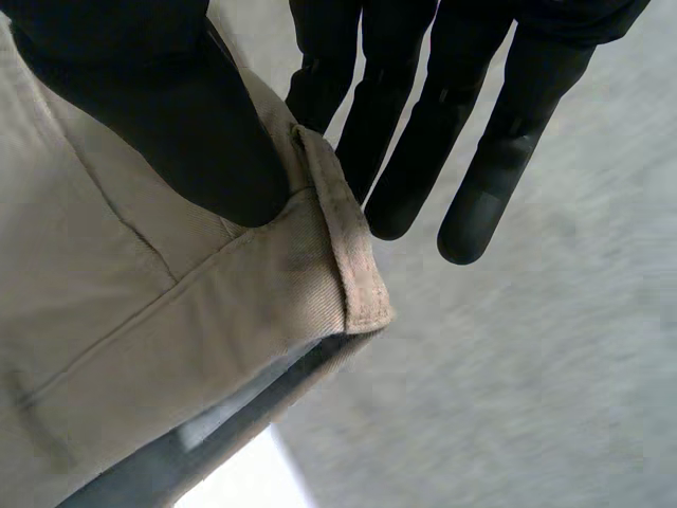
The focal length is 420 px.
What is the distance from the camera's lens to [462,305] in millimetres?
645

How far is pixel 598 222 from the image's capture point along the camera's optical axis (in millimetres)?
606

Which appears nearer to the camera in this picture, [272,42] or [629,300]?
[629,300]

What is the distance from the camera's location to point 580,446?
23.55 inches

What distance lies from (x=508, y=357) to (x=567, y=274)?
0.151 meters

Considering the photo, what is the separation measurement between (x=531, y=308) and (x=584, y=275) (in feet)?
0.290

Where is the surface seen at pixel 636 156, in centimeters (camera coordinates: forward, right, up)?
(59.8, 43.7, 13.7)

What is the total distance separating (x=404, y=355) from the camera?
26.05 inches

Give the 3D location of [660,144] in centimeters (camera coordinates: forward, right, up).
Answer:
(59.1, 46.7, 15.2)

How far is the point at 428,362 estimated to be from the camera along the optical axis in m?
0.653

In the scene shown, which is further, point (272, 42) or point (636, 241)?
point (272, 42)

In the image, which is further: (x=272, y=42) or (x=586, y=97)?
(x=272, y=42)

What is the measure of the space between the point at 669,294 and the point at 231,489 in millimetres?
653

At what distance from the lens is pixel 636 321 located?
23.21 inches

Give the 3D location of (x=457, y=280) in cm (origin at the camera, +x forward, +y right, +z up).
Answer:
(64.8, 19.0, -4.7)

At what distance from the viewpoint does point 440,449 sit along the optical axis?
2.109ft

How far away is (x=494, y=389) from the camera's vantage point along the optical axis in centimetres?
62.9

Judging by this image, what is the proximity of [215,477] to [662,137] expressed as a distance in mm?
766

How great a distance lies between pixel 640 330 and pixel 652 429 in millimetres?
137

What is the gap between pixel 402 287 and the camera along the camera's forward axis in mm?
667

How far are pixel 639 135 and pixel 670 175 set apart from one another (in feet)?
0.228
